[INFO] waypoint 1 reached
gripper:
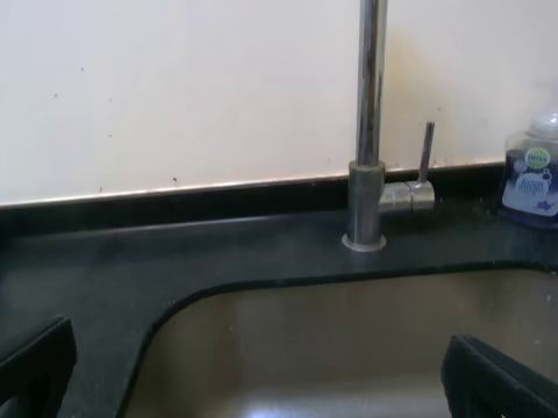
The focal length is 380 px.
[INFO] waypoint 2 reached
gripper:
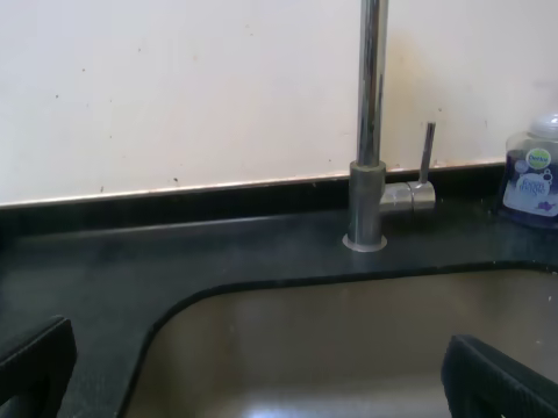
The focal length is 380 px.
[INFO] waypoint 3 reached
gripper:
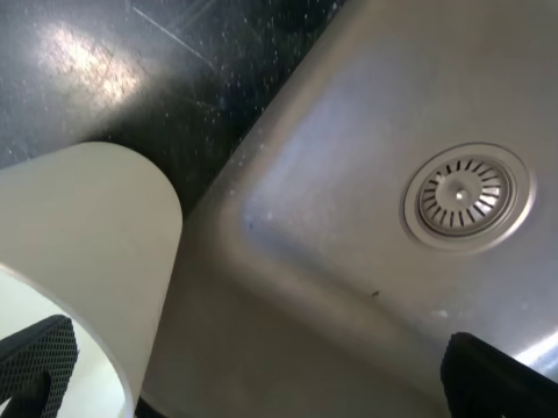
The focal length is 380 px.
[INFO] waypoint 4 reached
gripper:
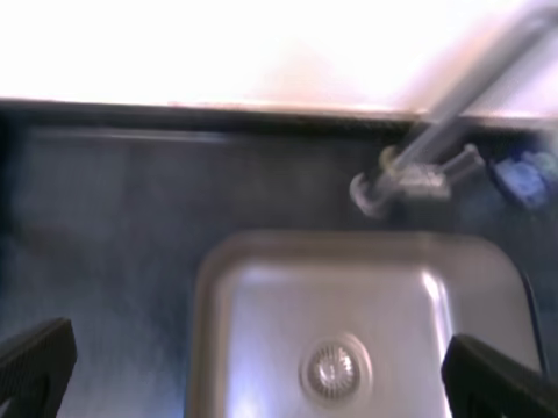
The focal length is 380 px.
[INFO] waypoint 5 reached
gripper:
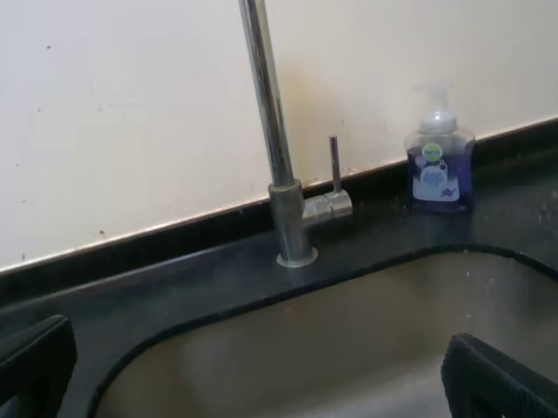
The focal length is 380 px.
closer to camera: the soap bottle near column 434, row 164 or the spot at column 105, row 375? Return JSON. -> {"estimate": "spot at column 105, row 375"}
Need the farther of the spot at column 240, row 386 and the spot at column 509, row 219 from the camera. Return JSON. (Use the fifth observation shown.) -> {"estimate": "spot at column 509, row 219"}
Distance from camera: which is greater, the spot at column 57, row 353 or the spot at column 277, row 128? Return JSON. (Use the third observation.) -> {"estimate": "spot at column 277, row 128"}
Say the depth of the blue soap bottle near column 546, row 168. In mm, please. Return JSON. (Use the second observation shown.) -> {"estimate_mm": 426}
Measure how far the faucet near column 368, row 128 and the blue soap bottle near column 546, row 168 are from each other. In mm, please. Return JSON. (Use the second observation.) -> {"estimate_mm": 211}
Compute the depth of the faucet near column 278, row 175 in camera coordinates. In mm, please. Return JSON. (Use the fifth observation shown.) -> {"estimate_mm": 404}
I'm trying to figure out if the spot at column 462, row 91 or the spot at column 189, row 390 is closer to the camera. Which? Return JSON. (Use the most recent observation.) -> {"estimate": "spot at column 189, row 390"}
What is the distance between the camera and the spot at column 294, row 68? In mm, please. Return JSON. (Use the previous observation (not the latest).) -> {"estimate_mm": 419}
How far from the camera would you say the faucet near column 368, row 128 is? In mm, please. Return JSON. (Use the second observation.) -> {"estimate_mm": 379}
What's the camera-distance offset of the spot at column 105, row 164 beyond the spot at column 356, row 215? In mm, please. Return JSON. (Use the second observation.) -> {"estimate_mm": 69}
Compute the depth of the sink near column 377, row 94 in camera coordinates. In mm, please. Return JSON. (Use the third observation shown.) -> {"estimate_mm": 136}
